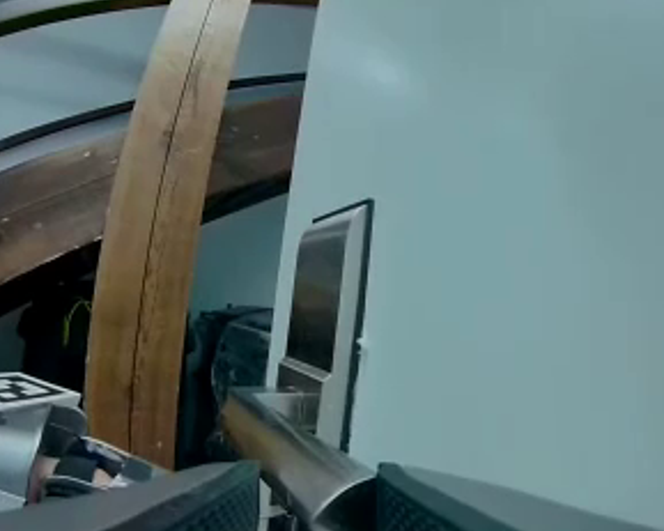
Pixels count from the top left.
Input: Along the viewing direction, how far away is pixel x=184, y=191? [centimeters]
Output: ~58.9 cm
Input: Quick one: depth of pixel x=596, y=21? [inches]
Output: ~4.3 in
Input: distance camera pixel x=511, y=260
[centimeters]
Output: ~13.0 cm
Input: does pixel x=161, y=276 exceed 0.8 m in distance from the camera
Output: no
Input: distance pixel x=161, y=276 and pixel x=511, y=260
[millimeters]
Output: ~560 mm
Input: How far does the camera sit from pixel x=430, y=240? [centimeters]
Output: ~16.9 cm
